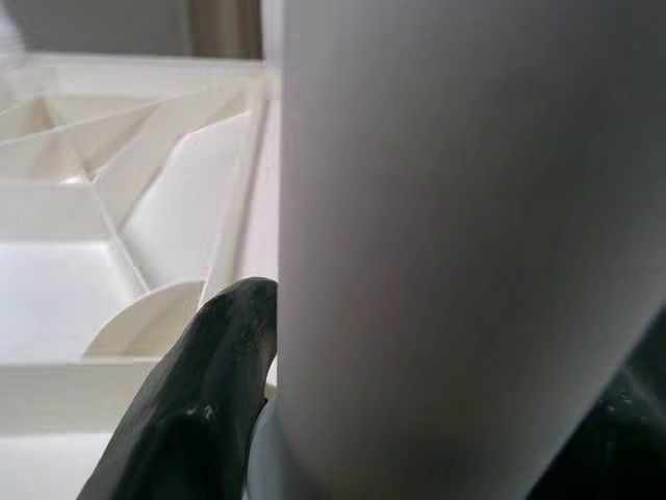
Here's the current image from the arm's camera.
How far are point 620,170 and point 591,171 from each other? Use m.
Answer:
0.004 meters
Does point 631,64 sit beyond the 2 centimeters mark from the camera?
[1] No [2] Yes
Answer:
2
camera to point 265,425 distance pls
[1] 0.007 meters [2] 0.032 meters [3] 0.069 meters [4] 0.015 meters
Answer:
3
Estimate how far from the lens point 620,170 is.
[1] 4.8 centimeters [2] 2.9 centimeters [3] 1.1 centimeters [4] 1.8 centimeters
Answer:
1
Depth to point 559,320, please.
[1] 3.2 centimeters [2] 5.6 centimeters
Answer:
2
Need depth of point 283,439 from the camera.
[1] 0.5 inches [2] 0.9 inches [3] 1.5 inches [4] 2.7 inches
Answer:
4
